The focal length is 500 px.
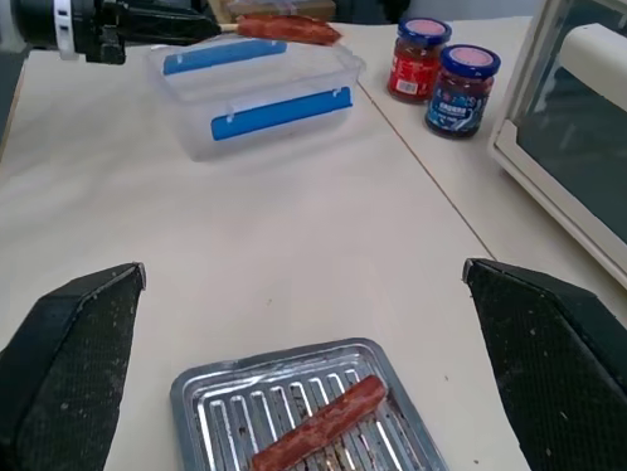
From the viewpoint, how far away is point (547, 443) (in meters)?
0.08

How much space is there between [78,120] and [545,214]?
45.5cm

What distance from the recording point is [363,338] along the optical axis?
326 mm

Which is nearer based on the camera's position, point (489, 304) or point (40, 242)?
point (489, 304)

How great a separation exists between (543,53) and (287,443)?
0.35 metres

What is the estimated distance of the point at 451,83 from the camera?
0.50 m

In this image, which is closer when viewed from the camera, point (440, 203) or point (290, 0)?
point (440, 203)

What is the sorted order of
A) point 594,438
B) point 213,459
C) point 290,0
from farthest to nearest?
1. point 290,0
2. point 213,459
3. point 594,438

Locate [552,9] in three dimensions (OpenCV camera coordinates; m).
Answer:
(0.183, -0.174, 0.390)

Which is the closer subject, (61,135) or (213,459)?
(213,459)

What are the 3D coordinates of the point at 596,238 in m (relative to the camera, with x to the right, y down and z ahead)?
(0.207, 0.002, 0.375)

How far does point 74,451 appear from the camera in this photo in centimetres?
6.6

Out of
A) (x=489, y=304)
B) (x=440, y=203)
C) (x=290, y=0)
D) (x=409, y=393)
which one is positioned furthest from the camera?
(x=290, y=0)

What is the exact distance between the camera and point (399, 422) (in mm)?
290

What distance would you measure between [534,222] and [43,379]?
1.460 ft

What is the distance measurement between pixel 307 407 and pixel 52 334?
24.2 cm

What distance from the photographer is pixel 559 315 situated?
74mm

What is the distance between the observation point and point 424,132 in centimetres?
54.0

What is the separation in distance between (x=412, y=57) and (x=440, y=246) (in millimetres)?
239

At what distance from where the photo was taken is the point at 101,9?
1.033ft

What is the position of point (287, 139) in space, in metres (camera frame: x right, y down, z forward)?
(-0.027, -0.098, 0.504)

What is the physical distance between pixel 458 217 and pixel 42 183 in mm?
364

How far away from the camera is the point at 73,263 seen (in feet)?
1.17
